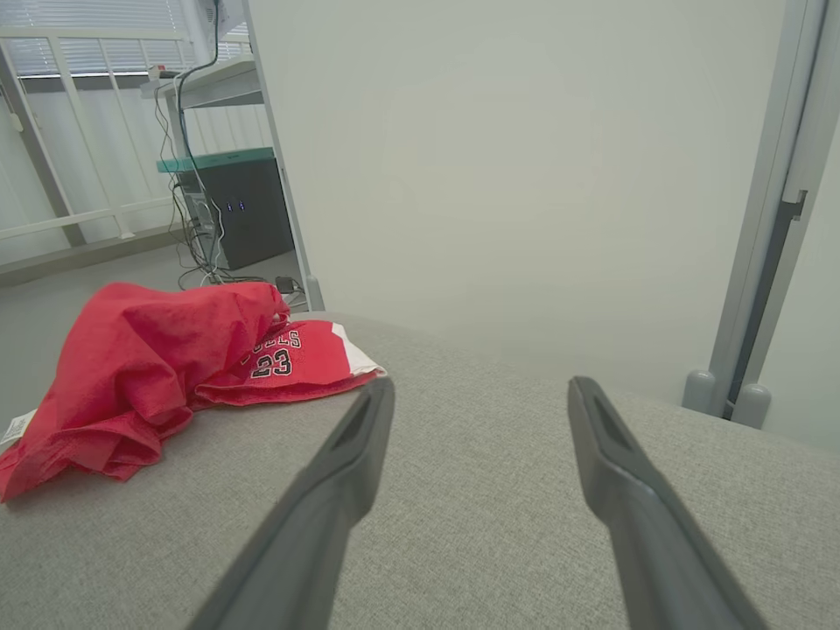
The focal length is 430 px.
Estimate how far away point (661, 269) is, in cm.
62.6
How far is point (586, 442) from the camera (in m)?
0.09
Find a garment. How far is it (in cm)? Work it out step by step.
Position in the image: (168, 353)
Edges: (128, 283), (185, 425)
Size in pixels = √((185 - 128)² + (425 - 283)²) = 153 px
Actual size ≈ 12.3 cm
Distance from the camera = focal length · actual size / size in pixels = 430 · 12.3 / 153 = 34.6 cm
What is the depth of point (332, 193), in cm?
97.6
